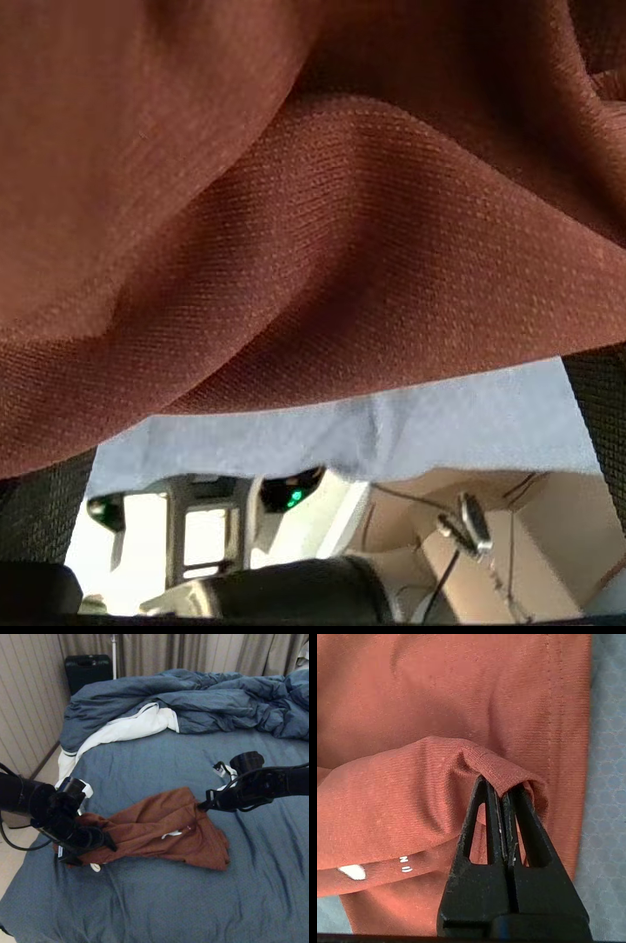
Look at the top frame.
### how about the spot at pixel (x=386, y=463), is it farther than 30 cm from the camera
No.

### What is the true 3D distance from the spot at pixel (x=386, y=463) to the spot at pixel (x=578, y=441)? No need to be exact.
Approx. 11 cm.

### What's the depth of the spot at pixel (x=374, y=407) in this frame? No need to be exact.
Approx. 23 cm.

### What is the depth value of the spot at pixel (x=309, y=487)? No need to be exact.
Approx. 84 cm.

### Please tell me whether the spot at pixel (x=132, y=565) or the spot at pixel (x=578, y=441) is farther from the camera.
The spot at pixel (x=132, y=565).

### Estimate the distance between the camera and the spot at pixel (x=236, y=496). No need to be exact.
Approx. 73 cm.

